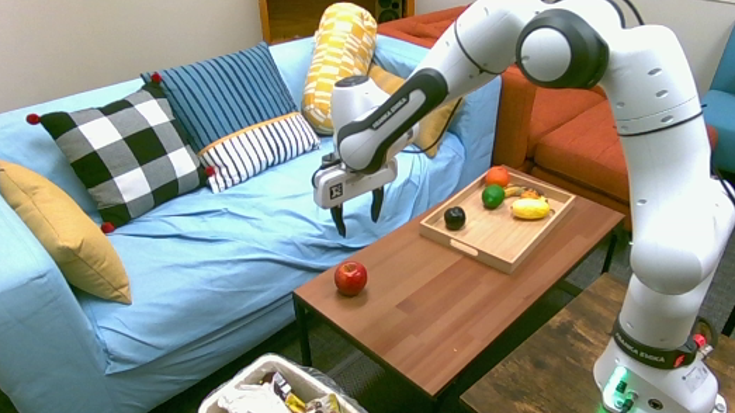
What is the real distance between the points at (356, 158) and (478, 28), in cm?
30.4
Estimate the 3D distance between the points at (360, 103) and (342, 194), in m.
0.206
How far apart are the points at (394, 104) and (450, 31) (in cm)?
14.3
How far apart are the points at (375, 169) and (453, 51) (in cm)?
25.1
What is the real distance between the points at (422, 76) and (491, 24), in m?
0.131
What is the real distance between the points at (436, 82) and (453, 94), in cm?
3.8
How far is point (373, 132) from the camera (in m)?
0.955
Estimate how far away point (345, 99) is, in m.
1.050
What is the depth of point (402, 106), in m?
0.909
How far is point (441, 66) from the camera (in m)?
0.874
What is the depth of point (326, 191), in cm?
113.7
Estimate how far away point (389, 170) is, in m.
1.225
